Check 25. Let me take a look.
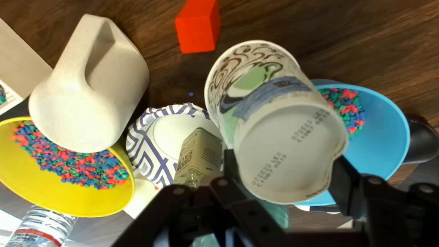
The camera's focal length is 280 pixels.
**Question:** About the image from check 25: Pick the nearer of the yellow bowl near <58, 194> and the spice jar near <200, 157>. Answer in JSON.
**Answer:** {"estimate": "spice jar"}

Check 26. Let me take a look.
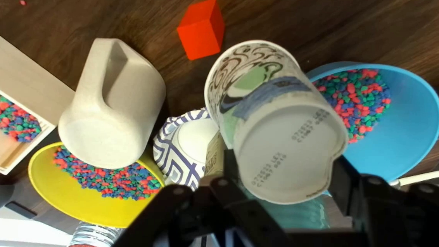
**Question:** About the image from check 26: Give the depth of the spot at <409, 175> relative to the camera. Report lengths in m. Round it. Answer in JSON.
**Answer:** {"estimate_m": 0.41}

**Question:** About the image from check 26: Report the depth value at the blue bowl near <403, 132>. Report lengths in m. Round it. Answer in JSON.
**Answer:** {"estimate_m": 0.31}

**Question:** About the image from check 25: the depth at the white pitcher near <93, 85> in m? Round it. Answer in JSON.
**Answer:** {"estimate_m": 0.25}

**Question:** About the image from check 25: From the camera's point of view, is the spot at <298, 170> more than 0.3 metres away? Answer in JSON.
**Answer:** {"estimate": false}

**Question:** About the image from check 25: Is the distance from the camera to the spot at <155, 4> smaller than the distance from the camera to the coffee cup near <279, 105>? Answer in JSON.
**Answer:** {"estimate": false}

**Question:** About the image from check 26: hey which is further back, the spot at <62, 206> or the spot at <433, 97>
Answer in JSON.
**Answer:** {"estimate": "spot at <62, 206>"}

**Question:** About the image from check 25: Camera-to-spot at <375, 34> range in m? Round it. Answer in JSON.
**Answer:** {"estimate_m": 0.28}

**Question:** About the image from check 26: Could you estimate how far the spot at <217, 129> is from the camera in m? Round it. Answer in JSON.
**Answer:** {"estimate_m": 0.38}

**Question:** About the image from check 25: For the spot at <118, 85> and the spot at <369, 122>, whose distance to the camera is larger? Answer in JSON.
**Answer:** {"estimate": "spot at <369, 122>"}

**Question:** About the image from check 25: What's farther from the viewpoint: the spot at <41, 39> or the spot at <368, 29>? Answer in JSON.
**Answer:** {"estimate": "spot at <41, 39>"}

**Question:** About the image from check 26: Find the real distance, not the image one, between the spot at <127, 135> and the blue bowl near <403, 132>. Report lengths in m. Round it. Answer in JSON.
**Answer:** {"estimate_m": 0.29}

